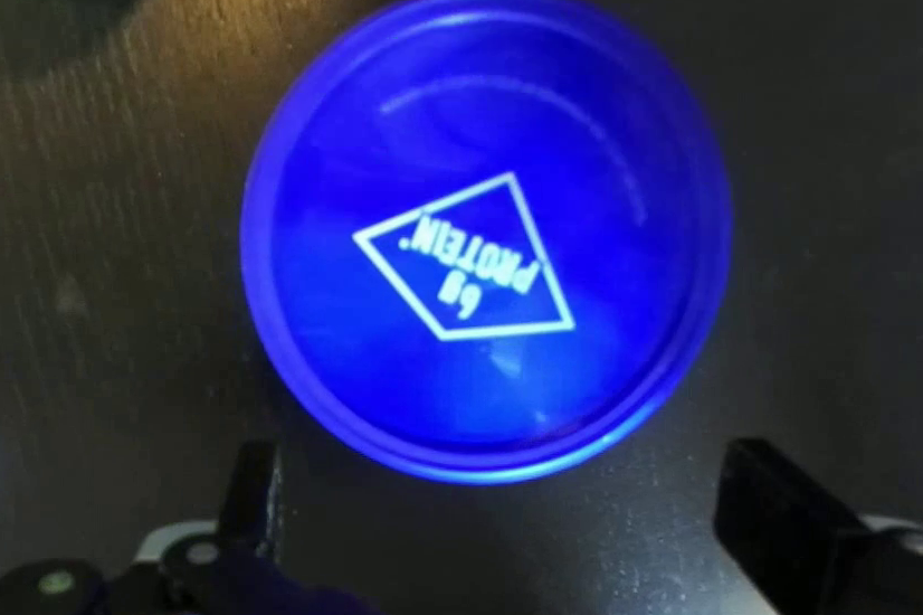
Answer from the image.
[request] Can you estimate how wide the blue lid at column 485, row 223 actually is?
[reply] about 85 mm
